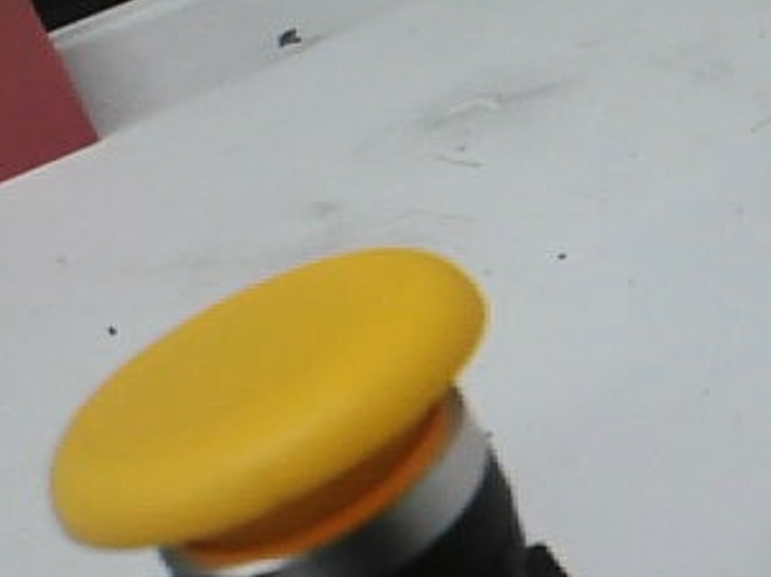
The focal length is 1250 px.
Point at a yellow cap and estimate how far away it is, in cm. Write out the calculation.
Position in the image: (282, 409)
Opposite edges: (74, 537), (479, 294)
Size in the image = sqrt((479 - 74)^2 + (537 - 294)^2) = 472 px
True size ≈ 3.9 cm
Depth = focal length * true size / size in the image = 1250 * 3.9 / 472 = 10.3 cm
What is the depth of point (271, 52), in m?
0.310
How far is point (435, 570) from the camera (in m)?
0.101
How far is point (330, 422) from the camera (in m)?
0.096
